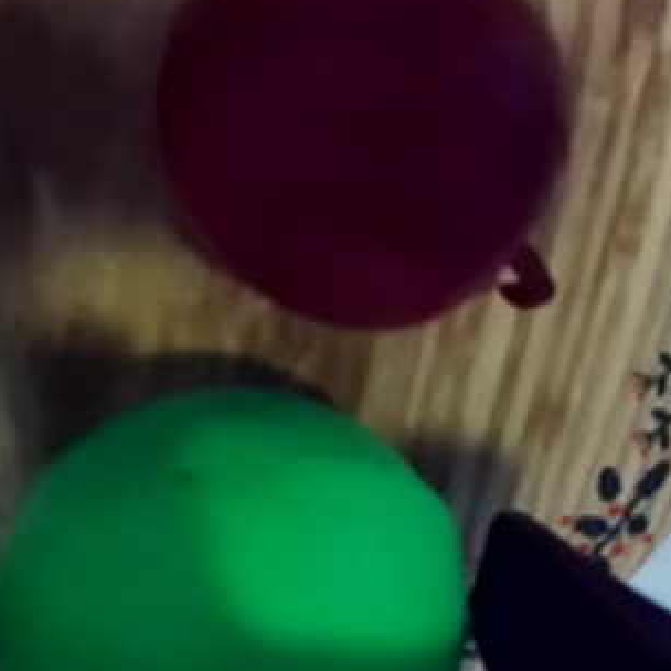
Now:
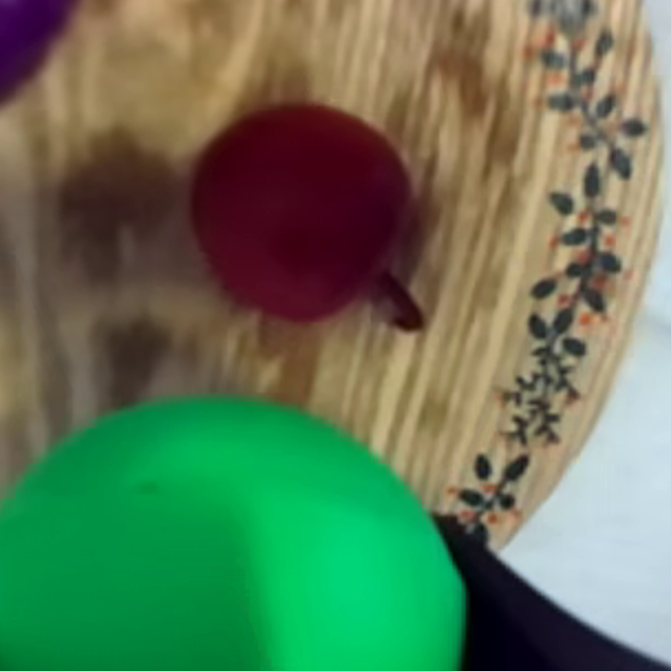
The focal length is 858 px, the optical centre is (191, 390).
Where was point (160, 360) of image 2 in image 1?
[117, 380]
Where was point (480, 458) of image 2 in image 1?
[606, 472]
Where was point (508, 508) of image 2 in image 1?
[639, 533]
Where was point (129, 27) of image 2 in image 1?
out of view
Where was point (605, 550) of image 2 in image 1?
out of view
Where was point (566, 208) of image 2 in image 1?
out of view
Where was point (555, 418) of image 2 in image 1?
out of view
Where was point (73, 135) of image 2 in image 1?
out of view
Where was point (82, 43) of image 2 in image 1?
out of view
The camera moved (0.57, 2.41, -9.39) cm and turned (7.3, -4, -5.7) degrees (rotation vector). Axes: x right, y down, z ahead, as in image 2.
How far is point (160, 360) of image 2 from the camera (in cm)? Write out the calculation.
Same point in image 1: (117, 380)
Lens distortion: small
Corrected for the turn = (117, 380) rotated by (-7.3, 4, 5.7) degrees = (173, 485)
Disparity in y = 485 - 360 = 125 px
Pixels from centre = 485 - 390 = 95 px
Depth = (focal length × move down - pixels from centre × move ahead) / disparity = (858 × 2.41 - 95 × (-9.39)) / 125 = (2067.78 - (-892.05)) / 125 = 2959.83 / 125 = 23.7 cm
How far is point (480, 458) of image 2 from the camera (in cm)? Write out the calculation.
Same point in image 1: (606, 472)
Lens distortion: too large to triangulate
Depth ≈ 23.9 cm
